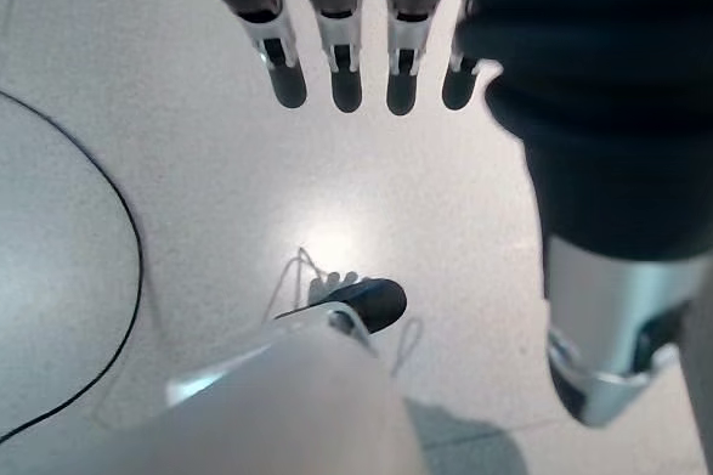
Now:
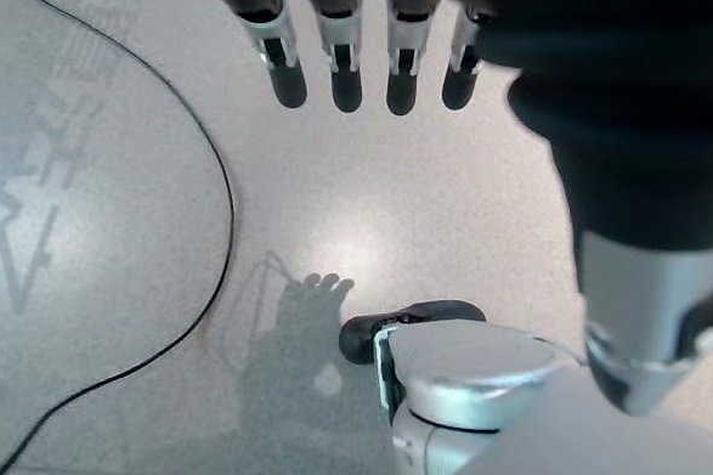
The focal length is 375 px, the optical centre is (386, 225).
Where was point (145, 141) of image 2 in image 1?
[35, 183]
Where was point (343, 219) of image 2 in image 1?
[253, 223]
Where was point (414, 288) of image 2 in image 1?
[334, 277]
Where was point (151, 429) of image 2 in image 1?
[94, 461]
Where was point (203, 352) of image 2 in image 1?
[132, 379]
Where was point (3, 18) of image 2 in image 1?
out of view
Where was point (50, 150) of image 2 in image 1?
out of view
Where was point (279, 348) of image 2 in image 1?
[208, 359]
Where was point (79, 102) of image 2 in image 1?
out of view
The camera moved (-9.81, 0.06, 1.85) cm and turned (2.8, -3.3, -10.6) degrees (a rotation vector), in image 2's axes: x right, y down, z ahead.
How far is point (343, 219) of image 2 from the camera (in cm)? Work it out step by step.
In image 1: (253, 223)
Lens distortion: small
Without the rotation = (253, 223) rotated by (-2.8, 3.3, 10.6) degrees = (278, 219)
Shift in x = 278 − 343 = -65 px
Pixels from centre = 278 − 386 = -108 px
Depth = (focal length × move right − pixels from centre × move ahead) ÷ shift = (375 × (-9.81) − (-108) × 1.85) ÷ (-65) = (-3678.75 − (-199.8)) ÷ (-65) = -3478.95 ÷ (-65) = 53.5 cm
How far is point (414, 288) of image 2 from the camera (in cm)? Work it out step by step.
In image 1: (334, 277)
Lens distortion: small
Without the rotation = (334, 277) rotated by (-2.8, 3.3, 10.6) degrees = (345, 287)
Shift in x = 345 − 414 = -69 px
Pixels from centre = 345 − 386 = -41 px
Depth = (focal length × move right − pixels from centre × move ahead) ÷ shift = (375 × (-9.81) − (-41) × 1.85) ÷ (-69) = (-3678.75 − (-75.85)) ÷ (-69) = -3602.9 ÷ (-69) = 52.2 cm
